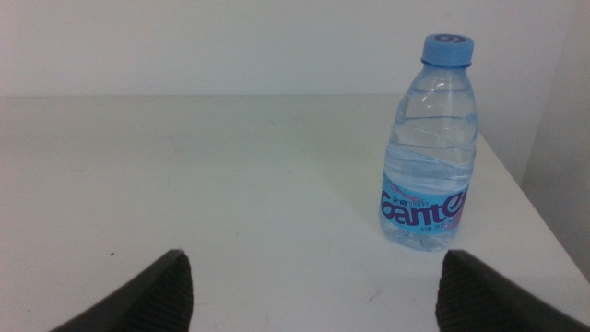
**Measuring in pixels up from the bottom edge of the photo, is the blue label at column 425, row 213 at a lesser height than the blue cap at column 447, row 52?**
yes

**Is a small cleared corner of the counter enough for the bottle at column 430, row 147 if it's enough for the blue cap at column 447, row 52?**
no

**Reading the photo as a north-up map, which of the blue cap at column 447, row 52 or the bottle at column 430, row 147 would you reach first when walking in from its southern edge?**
the bottle

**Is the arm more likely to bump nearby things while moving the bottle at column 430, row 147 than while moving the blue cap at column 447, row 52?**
yes

